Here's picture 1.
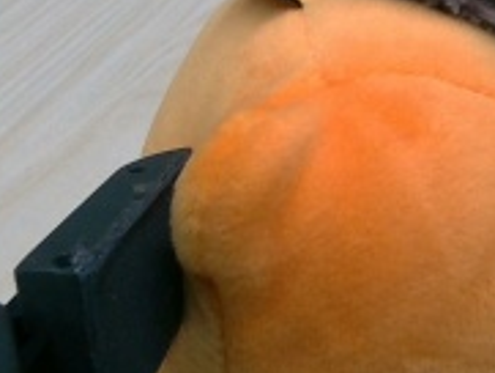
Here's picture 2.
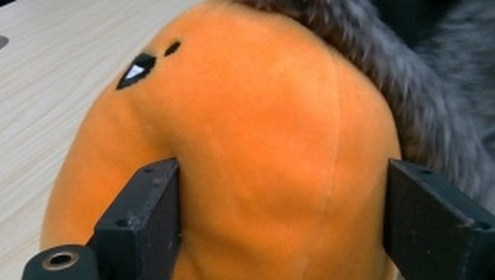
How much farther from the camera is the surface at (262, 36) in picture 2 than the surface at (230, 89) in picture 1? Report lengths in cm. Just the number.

2.4

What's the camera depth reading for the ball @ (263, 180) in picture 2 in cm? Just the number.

8.0

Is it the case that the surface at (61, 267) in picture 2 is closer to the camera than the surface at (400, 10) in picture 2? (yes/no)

Yes

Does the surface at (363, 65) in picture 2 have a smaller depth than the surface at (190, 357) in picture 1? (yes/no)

No

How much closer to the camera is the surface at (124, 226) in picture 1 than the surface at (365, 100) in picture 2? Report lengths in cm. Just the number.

3.0

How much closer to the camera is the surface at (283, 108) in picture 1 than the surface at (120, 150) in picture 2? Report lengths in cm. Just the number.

2.8

